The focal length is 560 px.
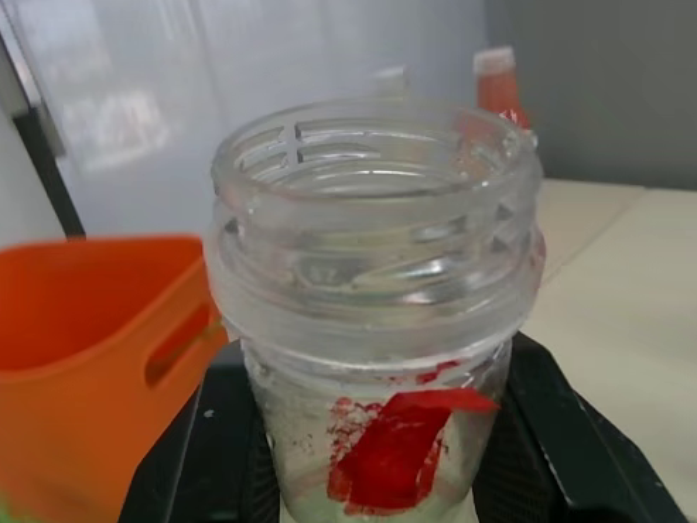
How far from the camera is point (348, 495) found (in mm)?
66

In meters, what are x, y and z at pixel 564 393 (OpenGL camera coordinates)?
(0.026, -0.016, -0.068)

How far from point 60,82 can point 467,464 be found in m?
0.768

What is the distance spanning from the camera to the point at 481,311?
0.060 meters

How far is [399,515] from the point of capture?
6.7 cm

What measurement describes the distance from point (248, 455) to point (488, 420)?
2.9 cm

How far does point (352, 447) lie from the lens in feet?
0.206

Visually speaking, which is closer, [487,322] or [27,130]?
[487,322]

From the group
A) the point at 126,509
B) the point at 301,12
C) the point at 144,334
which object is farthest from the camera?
the point at 301,12

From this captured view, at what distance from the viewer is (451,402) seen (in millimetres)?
61

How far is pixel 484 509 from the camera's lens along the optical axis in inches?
2.97

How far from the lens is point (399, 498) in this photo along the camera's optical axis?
0.065m

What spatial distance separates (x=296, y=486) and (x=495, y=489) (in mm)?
25

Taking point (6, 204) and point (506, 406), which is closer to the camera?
point (506, 406)

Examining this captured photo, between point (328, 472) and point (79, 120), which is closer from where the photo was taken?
point (328, 472)

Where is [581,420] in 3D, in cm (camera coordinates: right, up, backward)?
(2.7, -1.8, -6.5)

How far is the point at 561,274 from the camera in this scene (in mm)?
553

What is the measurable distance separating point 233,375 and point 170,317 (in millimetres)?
277

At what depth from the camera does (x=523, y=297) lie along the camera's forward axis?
65mm

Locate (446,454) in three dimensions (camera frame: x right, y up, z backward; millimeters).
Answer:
(11, -22, -65)

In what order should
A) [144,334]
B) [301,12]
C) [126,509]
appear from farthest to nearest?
[301,12] > [144,334] > [126,509]

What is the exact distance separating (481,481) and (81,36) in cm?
78.6
